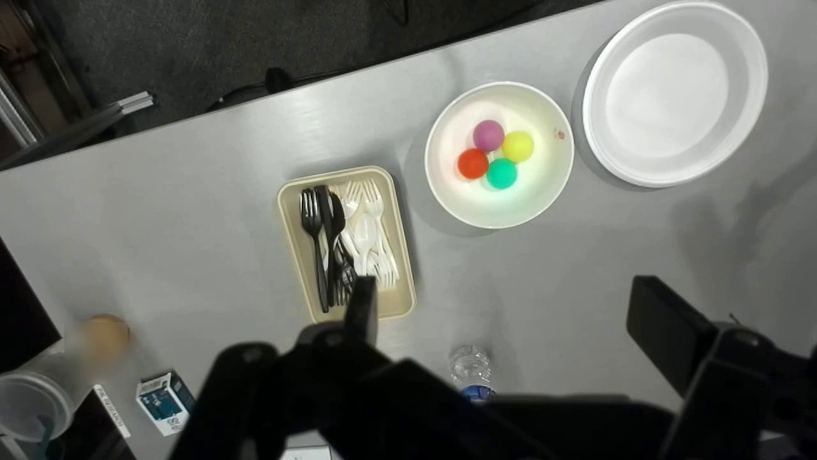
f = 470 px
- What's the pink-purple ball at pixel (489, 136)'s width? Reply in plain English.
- Maybe 1.5 inches.
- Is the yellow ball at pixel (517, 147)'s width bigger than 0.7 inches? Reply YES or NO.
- YES.
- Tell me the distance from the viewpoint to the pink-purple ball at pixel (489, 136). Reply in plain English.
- 23.0 inches.
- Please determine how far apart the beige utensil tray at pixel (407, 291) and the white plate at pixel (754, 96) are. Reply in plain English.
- 20.1 inches
